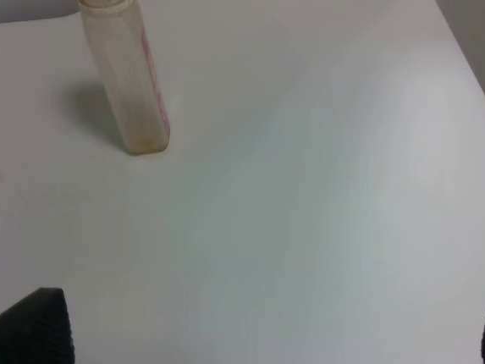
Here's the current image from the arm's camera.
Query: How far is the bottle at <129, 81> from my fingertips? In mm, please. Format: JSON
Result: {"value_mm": 322}
